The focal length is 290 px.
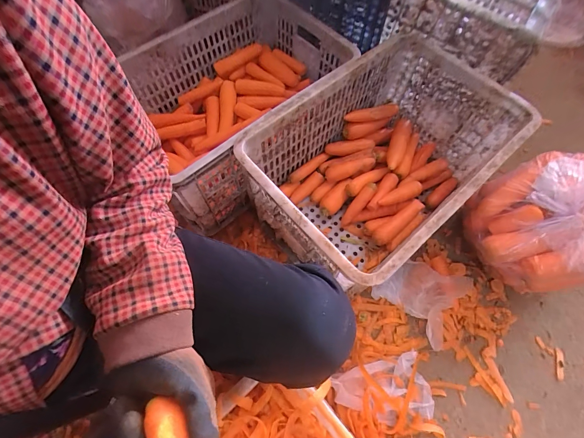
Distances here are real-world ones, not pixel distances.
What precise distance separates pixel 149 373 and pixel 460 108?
0.78 m

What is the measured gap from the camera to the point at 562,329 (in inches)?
26.09

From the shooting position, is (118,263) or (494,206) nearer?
(118,263)

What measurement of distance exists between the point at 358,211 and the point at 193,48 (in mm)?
573

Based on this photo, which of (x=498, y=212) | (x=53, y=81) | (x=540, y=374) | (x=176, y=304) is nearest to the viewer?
(x=53, y=81)

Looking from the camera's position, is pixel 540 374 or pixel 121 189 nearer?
pixel 121 189

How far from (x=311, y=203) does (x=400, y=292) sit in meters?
0.30

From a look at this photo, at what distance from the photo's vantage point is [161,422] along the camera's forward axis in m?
0.24

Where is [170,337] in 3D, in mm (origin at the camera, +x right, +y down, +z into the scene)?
(-111, 107, 267)

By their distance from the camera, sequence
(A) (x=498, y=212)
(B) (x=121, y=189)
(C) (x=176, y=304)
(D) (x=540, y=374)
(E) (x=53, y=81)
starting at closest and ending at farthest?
1. (E) (x=53, y=81)
2. (C) (x=176, y=304)
3. (B) (x=121, y=189)
4. (A) (x=498, y=212)
5. (D) (x=540, y=374)

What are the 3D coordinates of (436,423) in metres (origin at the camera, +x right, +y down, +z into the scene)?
(0.290, 0.412, 0.589)

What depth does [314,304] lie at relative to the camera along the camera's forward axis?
0.29m

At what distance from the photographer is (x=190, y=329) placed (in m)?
0.28

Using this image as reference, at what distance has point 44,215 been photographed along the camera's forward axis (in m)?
0.23

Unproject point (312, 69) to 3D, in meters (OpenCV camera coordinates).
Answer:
(0.053, -0.375, 0.738)

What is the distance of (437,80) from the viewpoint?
2.277 feet

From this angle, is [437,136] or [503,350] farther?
[437,136]

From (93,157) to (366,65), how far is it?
57.0cm

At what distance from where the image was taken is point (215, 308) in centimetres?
29.6

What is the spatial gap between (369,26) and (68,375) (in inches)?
32.47

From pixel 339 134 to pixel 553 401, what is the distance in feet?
2.44

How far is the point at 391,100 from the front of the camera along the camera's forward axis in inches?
30.49

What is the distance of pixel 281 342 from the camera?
27.9 centimetres
